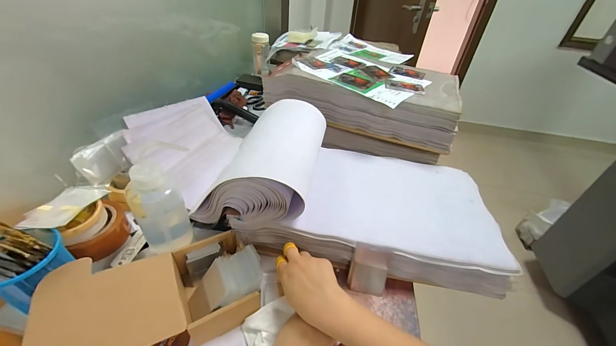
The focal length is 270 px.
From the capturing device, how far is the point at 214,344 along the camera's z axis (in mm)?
370

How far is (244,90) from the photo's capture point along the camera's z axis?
1.014 metres

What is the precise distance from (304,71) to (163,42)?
26.90 inches

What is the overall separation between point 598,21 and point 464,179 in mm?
1666

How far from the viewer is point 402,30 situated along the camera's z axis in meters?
1.488

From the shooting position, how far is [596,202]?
0.948 meters

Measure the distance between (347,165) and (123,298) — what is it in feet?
1.430

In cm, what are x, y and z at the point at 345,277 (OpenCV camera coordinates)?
(6.4, 17.8, 45.6)

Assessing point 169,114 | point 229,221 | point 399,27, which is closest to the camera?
point 229,221

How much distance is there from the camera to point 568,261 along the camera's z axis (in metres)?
1.034

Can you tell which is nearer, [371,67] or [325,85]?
[325,85]

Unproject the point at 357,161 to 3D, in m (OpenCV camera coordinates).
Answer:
(0.108, -0.026, 0.593)

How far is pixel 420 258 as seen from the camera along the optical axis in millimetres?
411

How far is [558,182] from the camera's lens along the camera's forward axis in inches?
53.76

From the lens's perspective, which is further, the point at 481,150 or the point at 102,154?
the point at 481,150

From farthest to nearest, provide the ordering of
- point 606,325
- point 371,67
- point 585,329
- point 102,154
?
point 585,329 > point 606,325 > point 371,67 > point 102,154

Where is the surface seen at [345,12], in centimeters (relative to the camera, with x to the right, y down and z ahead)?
(28.5, -120.5, 201.7)

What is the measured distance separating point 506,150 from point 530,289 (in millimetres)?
974

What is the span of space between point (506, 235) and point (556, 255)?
17.05 inches

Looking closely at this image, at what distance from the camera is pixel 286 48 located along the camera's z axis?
982mm

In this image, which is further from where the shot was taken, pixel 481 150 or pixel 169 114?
pixel 481 150

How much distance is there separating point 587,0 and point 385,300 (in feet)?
6.974

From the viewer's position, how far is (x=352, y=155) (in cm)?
60.6
